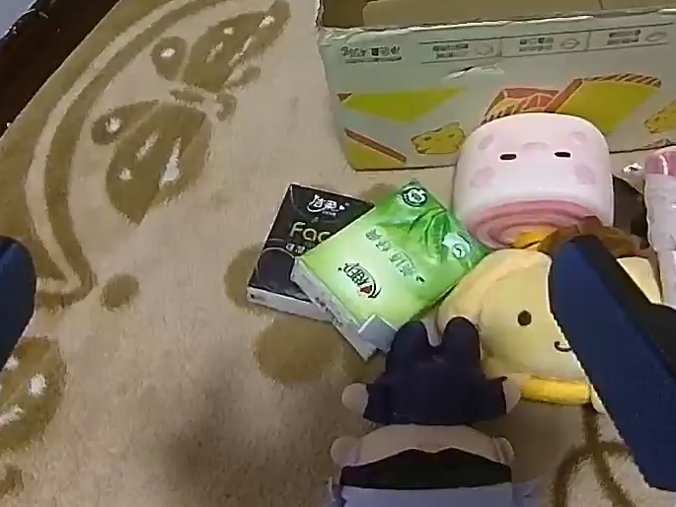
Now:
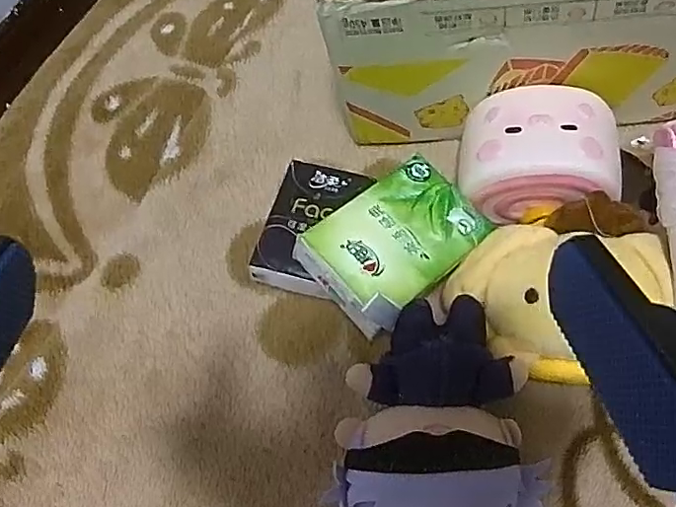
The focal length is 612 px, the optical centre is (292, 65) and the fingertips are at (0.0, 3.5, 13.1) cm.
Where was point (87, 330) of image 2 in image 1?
[84, 348]
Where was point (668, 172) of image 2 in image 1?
[659, 197]
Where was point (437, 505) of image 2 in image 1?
out of view
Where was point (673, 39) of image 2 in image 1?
[665, 68]
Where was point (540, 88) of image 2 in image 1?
[534, 116]
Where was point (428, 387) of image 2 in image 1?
[423, 406]
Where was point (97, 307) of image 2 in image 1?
[94, 326]
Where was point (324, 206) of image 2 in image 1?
[321, 230]
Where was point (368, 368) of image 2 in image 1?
[364, 387]
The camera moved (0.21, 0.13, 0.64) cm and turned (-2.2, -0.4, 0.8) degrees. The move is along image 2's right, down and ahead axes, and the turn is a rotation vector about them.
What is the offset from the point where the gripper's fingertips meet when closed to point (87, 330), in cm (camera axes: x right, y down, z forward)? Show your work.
Same point in image 1: (84, 348)
Lens distortion: too large to triangulate
Depth by eye: about 28.6 cm
Right of the camera: about -10.8 cm
Down from the camera: about 13.9 cm
Offset = (right, down, depth) - fingertips = (-10.8, 13.9, 28.6) - (0.0, 3.5, 13.1) = (-10.8, 10.4, 15.5) cm
Between the fingers? no
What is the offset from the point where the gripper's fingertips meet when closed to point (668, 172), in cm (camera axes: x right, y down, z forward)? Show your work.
Same point in image 1: (659, 197)
Lens distortion: too large to triangulate
Depth by eye: about 21.3 cm
Right of the camera: about 15.4 cm
Down from the camera: about 4.4 cm
Offset = (right, down, depth) - fingertips = (15.4, 4.4, 21.3) - (0.0, 3.5, 13.1) = (15.4, 0.9, 8.2) cm
Between the fingers? no
